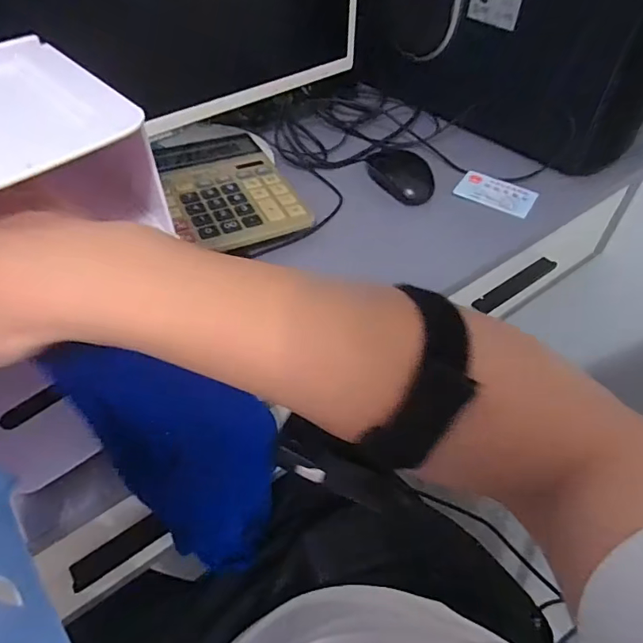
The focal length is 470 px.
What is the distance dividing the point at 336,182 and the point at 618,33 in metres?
0.31

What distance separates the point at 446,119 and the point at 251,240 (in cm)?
36.5

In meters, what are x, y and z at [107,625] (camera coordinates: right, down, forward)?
(-0.215, 0.304, 0.469)

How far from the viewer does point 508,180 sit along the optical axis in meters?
0.55

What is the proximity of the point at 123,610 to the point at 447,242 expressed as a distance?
0.51 meters

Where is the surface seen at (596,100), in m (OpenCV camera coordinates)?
(0.287, -0.230, 0.487)

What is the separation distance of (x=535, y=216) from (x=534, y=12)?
21.9 cm

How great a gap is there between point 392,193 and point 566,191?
0.20 m

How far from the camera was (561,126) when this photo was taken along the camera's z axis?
52.2 centimetres

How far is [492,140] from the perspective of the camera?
1.985 feet

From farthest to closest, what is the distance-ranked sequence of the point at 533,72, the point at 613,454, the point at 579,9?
the point at 533,72, the point at 579,9, the point at 613,454

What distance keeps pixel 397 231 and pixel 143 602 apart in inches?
18.67

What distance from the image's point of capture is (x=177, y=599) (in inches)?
19.12

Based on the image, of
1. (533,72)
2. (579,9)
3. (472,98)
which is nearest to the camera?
(579,9)

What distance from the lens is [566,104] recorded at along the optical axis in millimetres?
511

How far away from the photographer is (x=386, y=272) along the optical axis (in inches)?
18.86

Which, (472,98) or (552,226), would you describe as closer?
(552,226)

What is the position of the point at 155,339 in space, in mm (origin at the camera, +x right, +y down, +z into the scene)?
(-68, 7, 191)

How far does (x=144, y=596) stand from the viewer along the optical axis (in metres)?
0.49

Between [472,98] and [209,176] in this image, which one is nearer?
[209,176]

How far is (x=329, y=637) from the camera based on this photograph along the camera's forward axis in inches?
12.56

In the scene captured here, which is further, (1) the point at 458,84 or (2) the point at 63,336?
(1) the point at 458,84

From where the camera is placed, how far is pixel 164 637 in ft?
1.54
